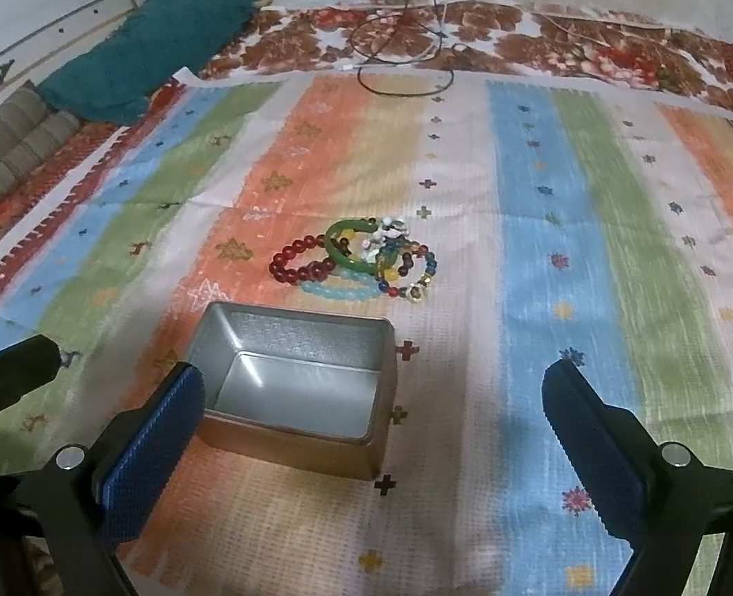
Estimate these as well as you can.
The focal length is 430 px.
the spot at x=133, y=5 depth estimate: 95.6 cm
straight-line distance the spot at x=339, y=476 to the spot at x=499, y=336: 17.2 cm
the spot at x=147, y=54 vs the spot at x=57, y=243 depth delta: 26.4 cm
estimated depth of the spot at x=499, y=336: 34.5 cm
